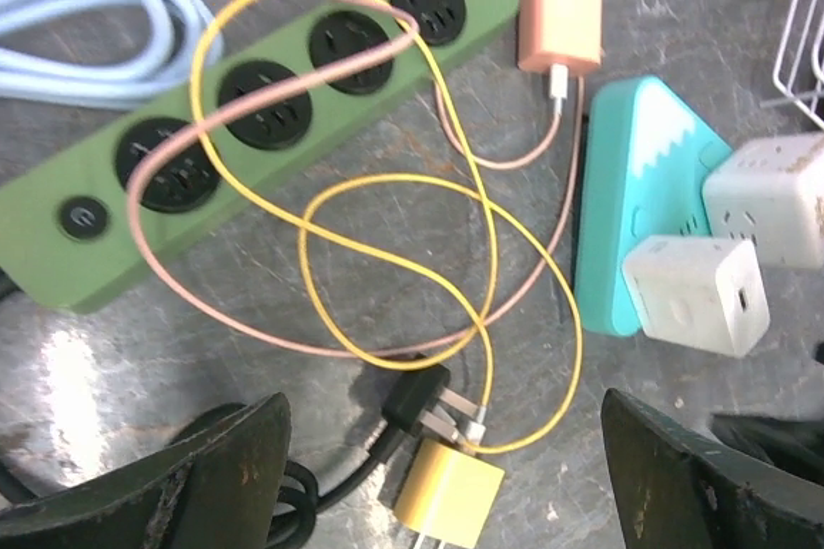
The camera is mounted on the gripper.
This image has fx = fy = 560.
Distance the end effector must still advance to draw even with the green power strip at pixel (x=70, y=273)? 6.2 centimetres.
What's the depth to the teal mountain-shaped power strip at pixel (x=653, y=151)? 29.2 centimetres.
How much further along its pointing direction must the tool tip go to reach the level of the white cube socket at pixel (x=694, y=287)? 10.5 centimetres.
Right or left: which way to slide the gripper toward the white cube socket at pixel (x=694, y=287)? Right.
